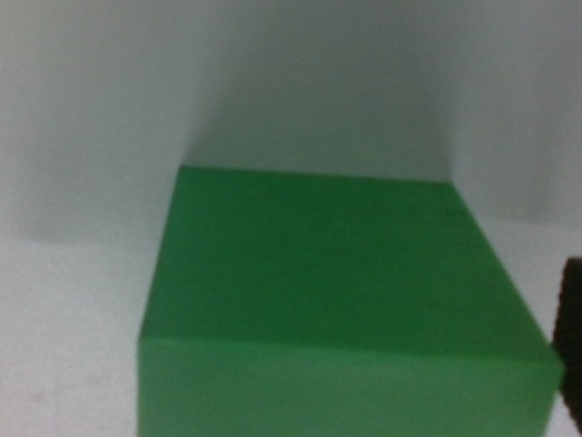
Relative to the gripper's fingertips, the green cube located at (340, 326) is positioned 0 inches to the right, 1 inch up and 1 inch back.
